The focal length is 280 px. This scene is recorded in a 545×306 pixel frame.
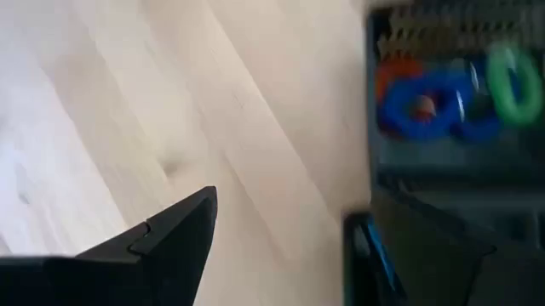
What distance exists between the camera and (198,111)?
0.693 feet

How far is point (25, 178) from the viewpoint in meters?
0.219

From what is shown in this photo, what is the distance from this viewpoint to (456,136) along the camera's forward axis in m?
0.196

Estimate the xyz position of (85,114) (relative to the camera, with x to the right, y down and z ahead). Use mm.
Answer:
(-147, -30, 217)

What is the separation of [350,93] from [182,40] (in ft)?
0.442

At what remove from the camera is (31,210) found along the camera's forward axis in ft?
0.713

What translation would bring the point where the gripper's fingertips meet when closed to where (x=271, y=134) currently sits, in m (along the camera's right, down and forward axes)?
(-0.011, -0.031, 0.098)

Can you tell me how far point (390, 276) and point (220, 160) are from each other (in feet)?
0.468

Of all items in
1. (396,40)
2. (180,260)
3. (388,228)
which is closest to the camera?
(180,260)

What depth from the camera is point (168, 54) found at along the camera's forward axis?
0.704ft

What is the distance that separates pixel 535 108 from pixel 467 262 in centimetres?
18.2

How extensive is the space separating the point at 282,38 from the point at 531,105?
17.4 centimetres

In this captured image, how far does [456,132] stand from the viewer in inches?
7.56

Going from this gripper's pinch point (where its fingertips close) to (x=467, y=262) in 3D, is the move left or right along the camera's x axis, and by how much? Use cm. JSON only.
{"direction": "right", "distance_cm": 3.4}

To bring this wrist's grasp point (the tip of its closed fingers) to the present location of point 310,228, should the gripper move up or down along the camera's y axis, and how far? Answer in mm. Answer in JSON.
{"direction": "down", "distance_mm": 38}

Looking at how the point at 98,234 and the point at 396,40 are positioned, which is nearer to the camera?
the point at 396,40

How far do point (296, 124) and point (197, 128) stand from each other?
7.6 cm

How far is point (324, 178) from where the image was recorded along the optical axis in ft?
0.667

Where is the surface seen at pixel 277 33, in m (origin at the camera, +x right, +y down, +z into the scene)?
(0.004, -0.090, 0.209)

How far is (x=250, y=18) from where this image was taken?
0.211m

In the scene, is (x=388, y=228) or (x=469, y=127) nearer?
(x=388, y=228)

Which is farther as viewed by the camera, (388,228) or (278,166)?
(278,166)

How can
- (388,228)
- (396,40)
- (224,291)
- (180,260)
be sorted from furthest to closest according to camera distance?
(224,291), (396,40), (388,228), (180,260)

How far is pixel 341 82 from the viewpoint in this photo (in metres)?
0.205

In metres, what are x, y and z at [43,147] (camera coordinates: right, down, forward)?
(-0.182, -0.003, 0.219)

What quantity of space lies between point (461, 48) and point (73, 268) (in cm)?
23.2

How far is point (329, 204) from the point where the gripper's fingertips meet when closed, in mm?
101
